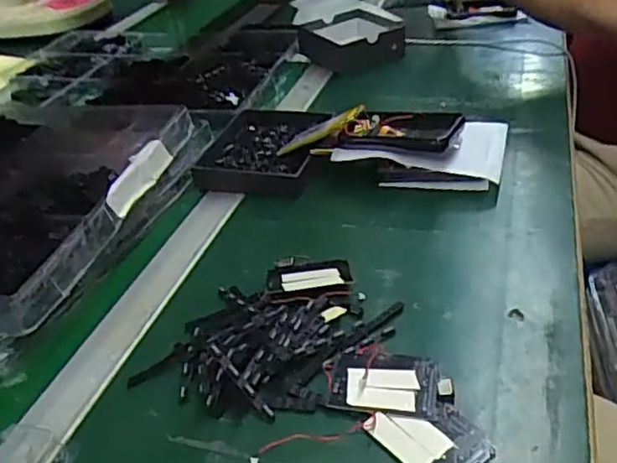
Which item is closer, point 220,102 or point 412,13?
point 220,102

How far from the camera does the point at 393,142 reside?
0.577 metres

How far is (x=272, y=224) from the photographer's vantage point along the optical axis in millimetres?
565

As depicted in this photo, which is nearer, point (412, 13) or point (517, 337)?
point (517, 337)

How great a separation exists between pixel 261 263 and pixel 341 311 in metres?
0.099

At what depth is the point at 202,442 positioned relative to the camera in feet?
1.225

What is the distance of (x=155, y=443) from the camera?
37.8cm

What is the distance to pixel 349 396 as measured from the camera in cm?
38.5

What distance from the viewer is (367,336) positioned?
424mm

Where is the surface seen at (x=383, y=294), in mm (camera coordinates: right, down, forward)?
(55, 47, 463)

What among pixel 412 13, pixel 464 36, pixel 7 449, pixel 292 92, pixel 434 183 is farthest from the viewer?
pixel 412 13

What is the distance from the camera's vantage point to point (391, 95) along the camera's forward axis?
0.769 meters

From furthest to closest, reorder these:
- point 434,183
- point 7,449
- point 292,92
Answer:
point 292,92 → point 434,183 → point 7,449

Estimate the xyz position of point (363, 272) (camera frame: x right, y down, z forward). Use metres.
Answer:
(0.042, 0.031, 0.487)

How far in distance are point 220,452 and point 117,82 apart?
64.6 centimetres

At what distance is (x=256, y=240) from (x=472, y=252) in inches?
7.15

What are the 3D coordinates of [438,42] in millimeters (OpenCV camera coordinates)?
(191, -277, 924)

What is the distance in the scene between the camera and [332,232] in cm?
54.0

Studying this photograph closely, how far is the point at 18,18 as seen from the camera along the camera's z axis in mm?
1277

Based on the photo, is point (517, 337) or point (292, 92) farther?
point (292, 92)

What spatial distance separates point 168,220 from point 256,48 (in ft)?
1.433

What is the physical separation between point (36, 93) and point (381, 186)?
0.598 metres

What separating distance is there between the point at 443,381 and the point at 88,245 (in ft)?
0.978
